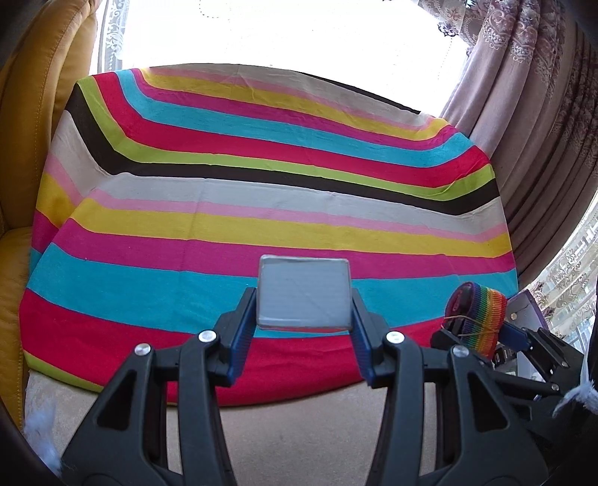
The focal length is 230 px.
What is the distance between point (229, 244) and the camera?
23.9 centimetres

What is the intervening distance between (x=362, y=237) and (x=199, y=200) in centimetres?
22.0

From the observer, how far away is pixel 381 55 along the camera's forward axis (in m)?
0.463

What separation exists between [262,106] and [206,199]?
0.296 meters

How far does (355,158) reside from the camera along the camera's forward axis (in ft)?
1.582

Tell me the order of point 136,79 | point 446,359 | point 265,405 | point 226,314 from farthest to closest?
point 136,79, point 265,405, point 226,314, point 446,359

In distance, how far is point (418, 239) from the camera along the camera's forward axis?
1.088 feet

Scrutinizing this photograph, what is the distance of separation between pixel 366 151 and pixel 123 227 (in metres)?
0.500

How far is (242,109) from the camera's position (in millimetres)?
435

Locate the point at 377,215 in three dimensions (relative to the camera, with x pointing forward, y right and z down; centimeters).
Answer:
(35.2, 12.0, -2.9)

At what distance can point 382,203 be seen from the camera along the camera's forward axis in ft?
1.250

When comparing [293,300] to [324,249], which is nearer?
[293,300]

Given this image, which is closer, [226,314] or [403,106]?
[226,314]

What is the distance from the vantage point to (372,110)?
55.5 cm

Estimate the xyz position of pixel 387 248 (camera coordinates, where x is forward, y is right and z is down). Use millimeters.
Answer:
(298, 115, 20)

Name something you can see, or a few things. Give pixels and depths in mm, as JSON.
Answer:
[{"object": "small white box", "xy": [305, 294], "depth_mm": 100}, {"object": "striped cloth", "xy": [262, 157], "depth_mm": 395}]

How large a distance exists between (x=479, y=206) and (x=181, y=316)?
1.951 ft

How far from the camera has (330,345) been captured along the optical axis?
0.183 meters
